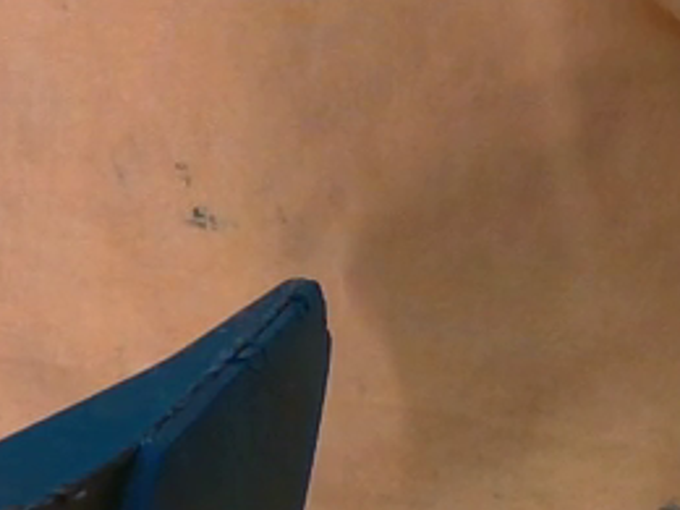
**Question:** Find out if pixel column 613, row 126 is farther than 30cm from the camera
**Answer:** Nope.

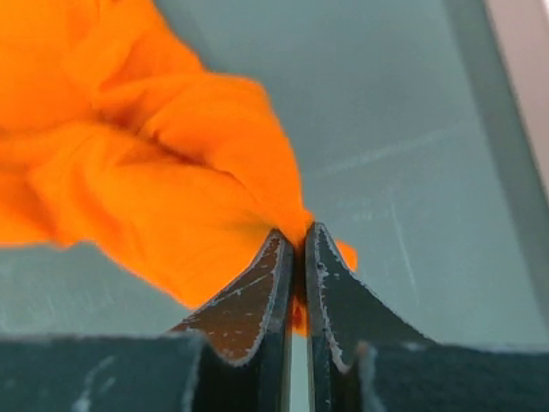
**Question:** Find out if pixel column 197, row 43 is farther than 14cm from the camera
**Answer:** Yep.

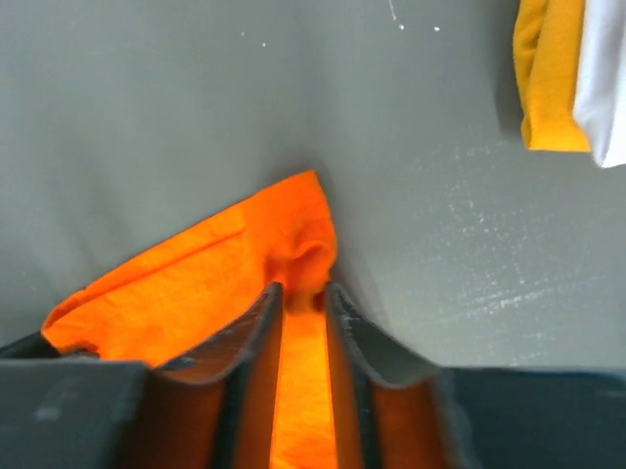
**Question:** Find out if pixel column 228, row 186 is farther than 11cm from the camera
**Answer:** Yep.

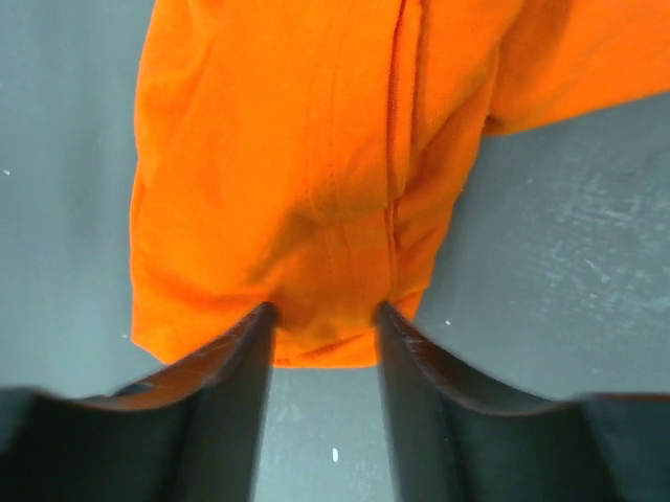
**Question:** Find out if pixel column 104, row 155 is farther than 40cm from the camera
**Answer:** Nope.

